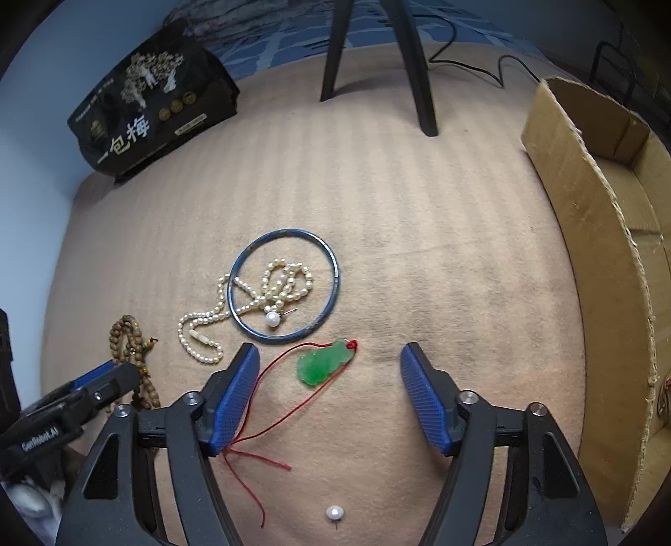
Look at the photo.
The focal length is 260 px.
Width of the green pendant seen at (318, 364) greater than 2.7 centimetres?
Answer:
No
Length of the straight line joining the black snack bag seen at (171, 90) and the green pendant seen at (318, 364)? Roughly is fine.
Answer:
32 centimetres
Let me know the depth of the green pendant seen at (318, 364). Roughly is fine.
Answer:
13 centimetres
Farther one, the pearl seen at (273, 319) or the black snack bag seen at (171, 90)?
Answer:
The black snack bag
